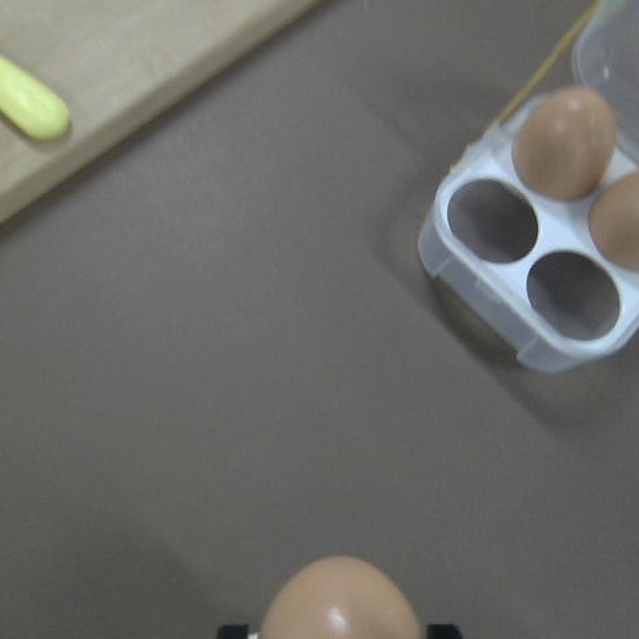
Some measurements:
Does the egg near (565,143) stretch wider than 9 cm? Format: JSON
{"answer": false}
